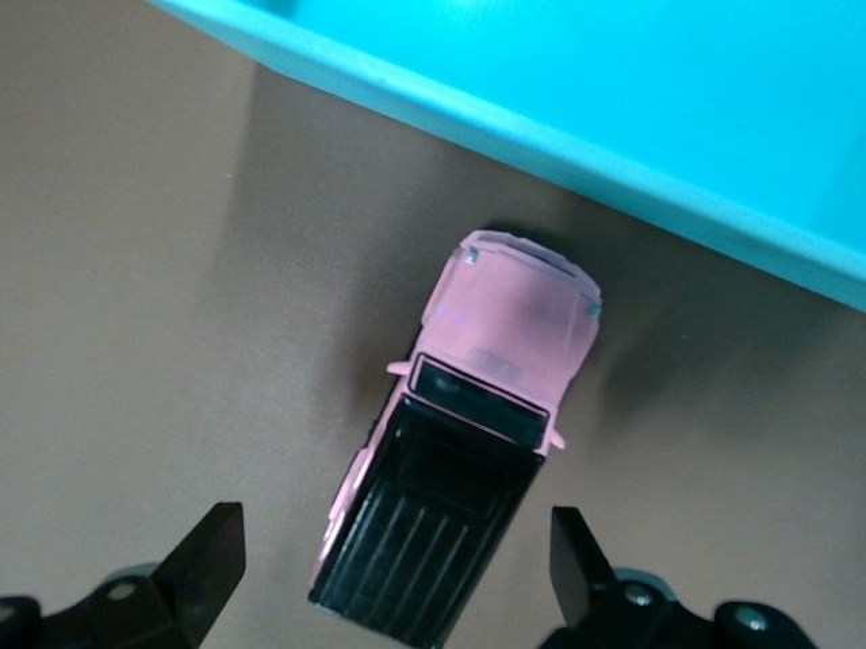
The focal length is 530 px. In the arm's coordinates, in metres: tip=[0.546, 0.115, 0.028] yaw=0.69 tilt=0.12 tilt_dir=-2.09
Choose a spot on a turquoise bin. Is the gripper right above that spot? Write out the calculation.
Turquoise bin: pixel (705, 118)
Going straight down, the gripper lands at: (401, 517)
Error right in the picture ≈ 0.096 m
Error up in the picture ≈ 0.123 m
Picture right, in the arm's axes = (cos(yaw), sin(yaw)) = (cos(0.69), sin(0.69)) = (0.771, 0.637)
Picture up, in the arm's axes = (-sin(yaw), cos(yaw)) = (-0.637, 0.771)
Move = error right · picture right + error up · picture up = 0.096 · (0.771, 0.637) + 0.123 · (-0.637, 0.771) = (-0.004, 0.156) m
New position = tip + move = (0.546, 0.115) + (-0.004, 0.156) = (0.542, 0.271) m
Length of the move = √((-0.004)² + 0.156²) = 0.156 m
Lined up (within 0.02 m)? 0.156 ≥ 0.02, so no
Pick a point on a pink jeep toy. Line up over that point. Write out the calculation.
Pink jeep toy: pixel (464, 433)
Going straight down, the gripper lands at: (401, 517)
Error right in the picture ≈ 0.021 m
Error up in the picture ≈ 0.033 m
Picture right, in the arm's axes = (cos(yaw), sin(yaw)) = (cos(0.69), sin(0.69)) = (0.771, 0.637)
Picture up, in the arm's axes = (-sin(yaw), cos(yaw)) = (-0.637, 0.771)
Move = error right · picture right + error up · picture up = 0.021 · (0.771, 0.637) + 0.033 · (-0.637, 0.771) = (-0.005, 0.039) m
New position = tip + move = (0.546, 0.115) + (-0.005, 0.039) = (0.541, 0.154) m
Length of the move = √((-0.005)² + 0.039²) = 0.039 m
Lined up already (within 0.02 m)? 0.039 ≥ 0.02, so no
